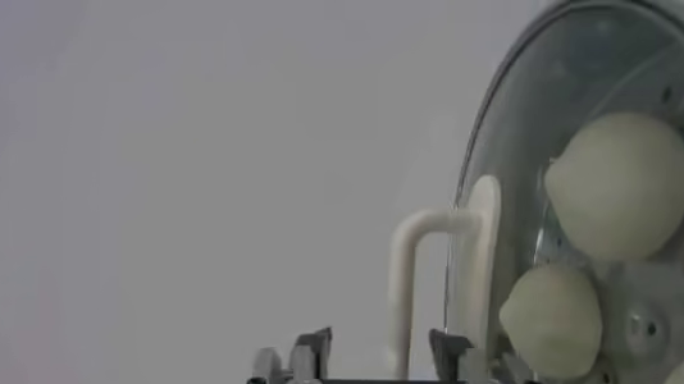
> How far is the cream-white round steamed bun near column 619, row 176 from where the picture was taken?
0.207 meters
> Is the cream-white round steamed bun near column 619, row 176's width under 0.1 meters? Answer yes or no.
yes
